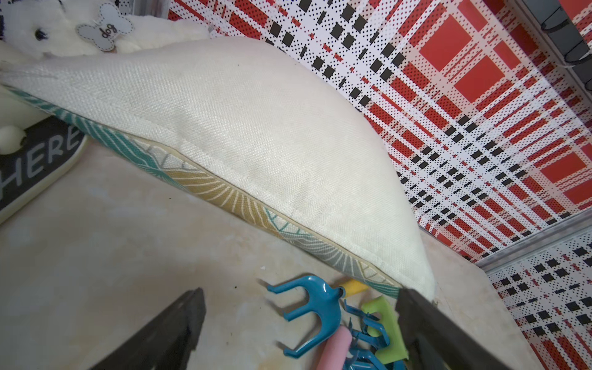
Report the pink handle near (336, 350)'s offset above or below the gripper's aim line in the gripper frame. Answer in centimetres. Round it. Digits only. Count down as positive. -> 17
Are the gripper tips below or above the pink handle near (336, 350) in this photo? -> above
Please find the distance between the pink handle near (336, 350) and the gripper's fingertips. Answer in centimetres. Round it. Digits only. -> 19
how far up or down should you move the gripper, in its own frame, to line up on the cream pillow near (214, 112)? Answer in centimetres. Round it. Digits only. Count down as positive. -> -6
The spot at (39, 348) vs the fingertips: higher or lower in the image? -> lower
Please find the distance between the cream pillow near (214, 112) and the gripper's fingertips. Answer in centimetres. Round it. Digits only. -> 15
